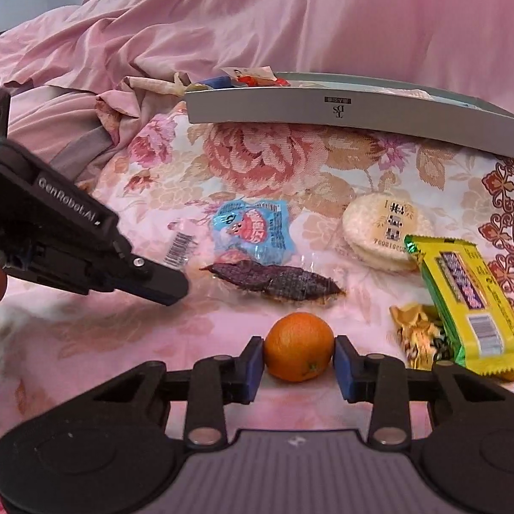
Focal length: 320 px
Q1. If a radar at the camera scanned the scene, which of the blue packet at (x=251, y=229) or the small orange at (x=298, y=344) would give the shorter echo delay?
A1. The small orange

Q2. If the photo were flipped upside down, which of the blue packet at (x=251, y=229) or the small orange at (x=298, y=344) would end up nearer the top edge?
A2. The small orange

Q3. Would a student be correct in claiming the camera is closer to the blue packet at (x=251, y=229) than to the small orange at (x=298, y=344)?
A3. No

